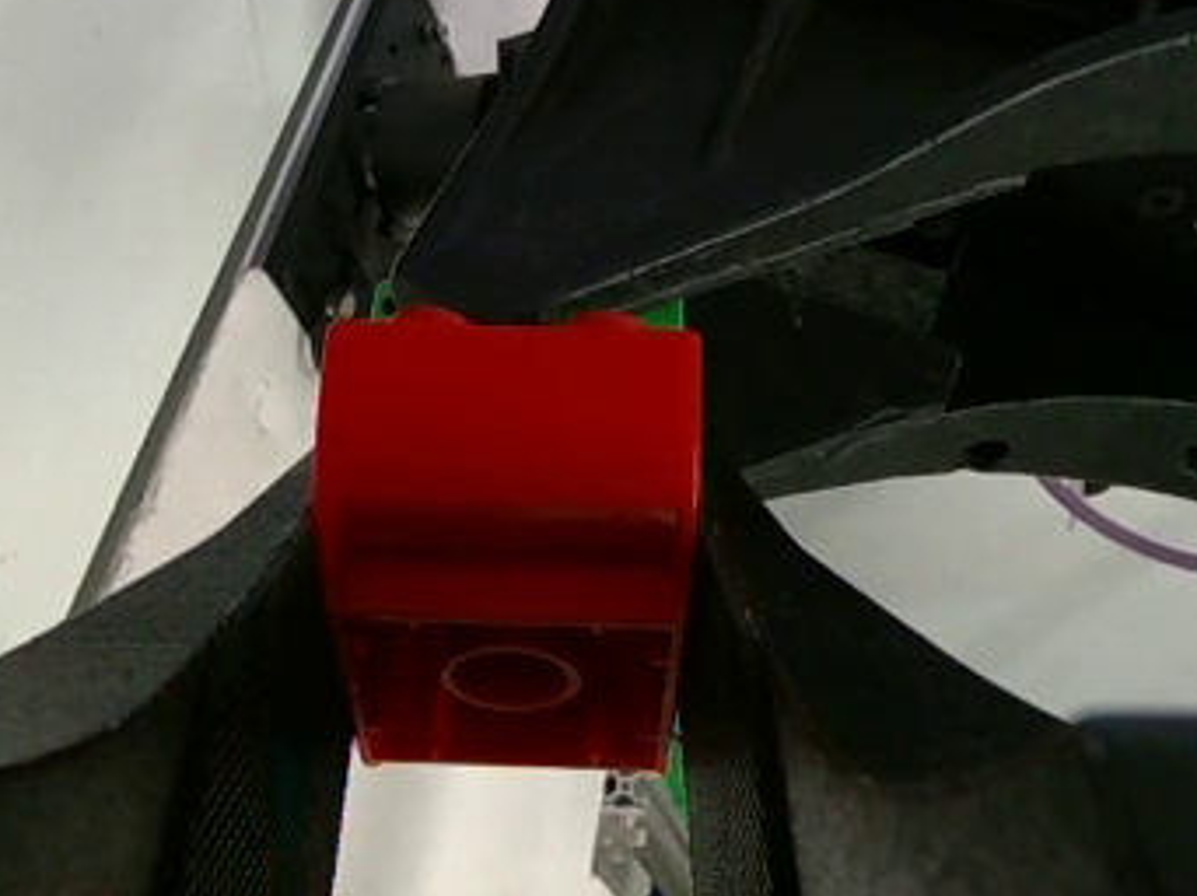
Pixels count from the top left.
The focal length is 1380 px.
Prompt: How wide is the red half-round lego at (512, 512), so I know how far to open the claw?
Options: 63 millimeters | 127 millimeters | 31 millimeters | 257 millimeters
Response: 31 millimeters

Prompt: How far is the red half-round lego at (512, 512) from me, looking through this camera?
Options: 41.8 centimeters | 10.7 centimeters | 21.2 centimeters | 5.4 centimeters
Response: 10.7 centimeters

